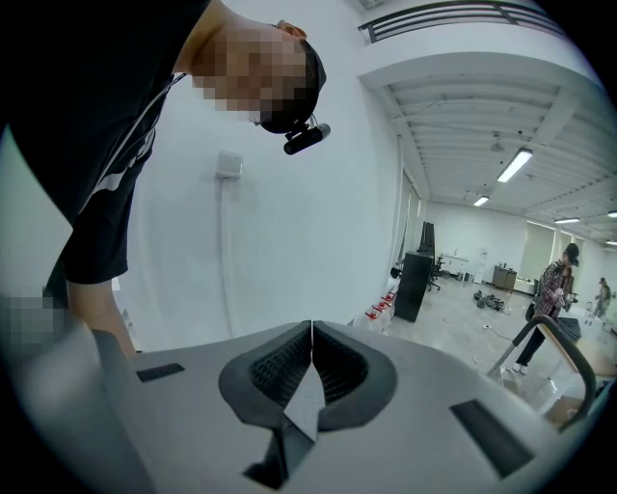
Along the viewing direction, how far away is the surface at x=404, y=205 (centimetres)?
267.1 cm
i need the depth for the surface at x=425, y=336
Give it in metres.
1.500 m
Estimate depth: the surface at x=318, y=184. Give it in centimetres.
69.4 cm
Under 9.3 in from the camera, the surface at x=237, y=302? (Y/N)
N
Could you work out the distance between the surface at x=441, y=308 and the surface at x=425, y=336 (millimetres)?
1140 mm
